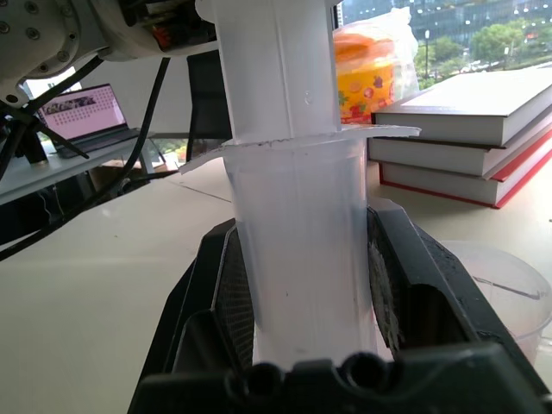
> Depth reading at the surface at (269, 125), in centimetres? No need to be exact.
8 cm
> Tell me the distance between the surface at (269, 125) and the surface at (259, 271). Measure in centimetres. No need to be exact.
4 cm
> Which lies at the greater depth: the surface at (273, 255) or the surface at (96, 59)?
the surface at (96, 59)
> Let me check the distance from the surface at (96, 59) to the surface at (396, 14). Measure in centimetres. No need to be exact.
49 cm
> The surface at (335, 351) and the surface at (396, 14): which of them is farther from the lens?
the surface at (396, 14)
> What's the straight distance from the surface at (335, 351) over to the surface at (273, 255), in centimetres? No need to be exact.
3 cm
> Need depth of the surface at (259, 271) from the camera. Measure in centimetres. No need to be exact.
9 cm
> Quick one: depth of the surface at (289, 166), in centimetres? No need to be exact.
8 cm
